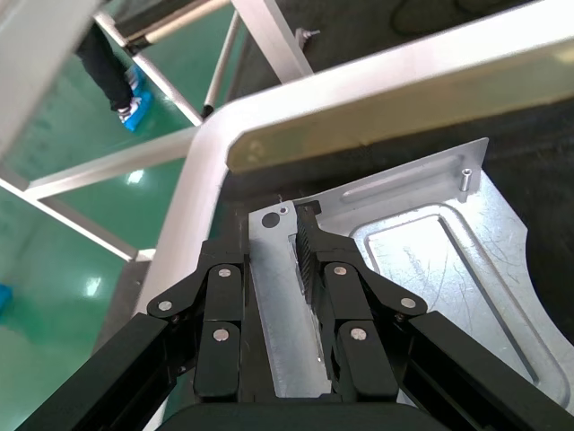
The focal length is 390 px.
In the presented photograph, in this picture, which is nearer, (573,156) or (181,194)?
(573,156)

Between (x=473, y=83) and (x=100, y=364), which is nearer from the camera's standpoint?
(x=100, y=364)

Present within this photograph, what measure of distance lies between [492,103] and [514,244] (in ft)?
0.29

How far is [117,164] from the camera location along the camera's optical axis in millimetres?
641

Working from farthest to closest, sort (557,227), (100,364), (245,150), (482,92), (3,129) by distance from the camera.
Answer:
(245,150) → (482,92) → (557,227) → (3,129) → (100,364)

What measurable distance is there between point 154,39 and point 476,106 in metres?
0.73

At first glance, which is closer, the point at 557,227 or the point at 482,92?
the point at 557,227

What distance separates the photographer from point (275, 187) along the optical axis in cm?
27.5

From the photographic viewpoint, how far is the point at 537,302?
168 millimetres

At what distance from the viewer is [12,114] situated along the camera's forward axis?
0.15 metres

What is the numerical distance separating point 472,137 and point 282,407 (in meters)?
0.20

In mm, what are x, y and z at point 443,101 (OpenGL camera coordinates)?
(93, 69, -244)

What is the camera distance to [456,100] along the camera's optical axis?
0.788ft

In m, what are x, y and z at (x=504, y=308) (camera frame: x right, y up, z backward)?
(0.091, -0.039, -0.172)

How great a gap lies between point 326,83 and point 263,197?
14.9cm

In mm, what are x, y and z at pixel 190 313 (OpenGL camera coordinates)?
(-27, -28, -108)

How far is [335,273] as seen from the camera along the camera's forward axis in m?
0.12

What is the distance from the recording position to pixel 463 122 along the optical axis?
230mm

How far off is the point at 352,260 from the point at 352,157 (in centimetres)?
13.6

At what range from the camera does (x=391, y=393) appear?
0.08 metres

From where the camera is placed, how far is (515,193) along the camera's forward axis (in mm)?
196

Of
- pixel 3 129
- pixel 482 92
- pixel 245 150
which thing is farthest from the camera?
pixel 245 150

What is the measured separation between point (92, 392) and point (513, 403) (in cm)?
8.4
